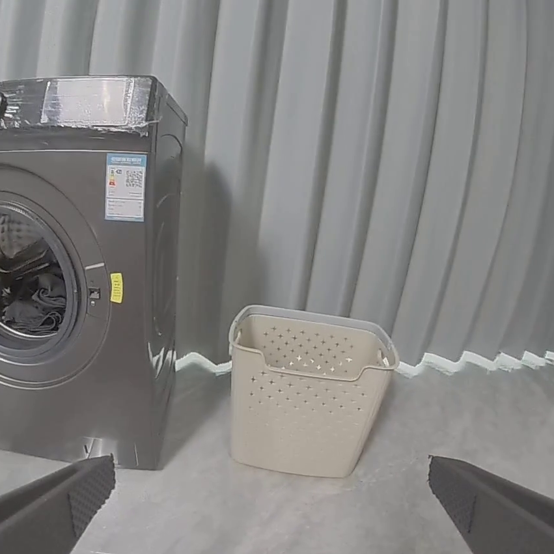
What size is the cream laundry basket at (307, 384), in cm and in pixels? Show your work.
Real span ~ 41.9 cm
Opposite edges: (294, 473), (318, 315)
Span in the image = sqrt((318 - 294)**2 + (473 - 315)**2) = 160 px
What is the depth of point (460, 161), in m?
1.101
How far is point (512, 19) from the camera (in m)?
0.916
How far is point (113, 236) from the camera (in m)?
0.543
